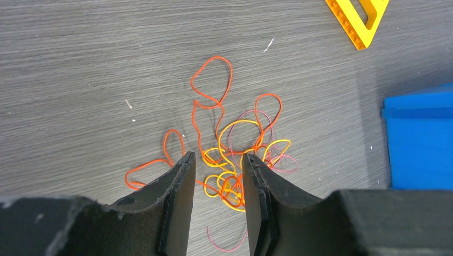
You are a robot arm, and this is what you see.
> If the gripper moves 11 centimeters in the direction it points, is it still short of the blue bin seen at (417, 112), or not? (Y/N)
Y
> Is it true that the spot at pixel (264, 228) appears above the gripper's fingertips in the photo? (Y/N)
N
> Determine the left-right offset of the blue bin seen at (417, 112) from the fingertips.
Right: 277 millimeters
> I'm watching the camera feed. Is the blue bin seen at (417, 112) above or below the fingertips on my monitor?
Above
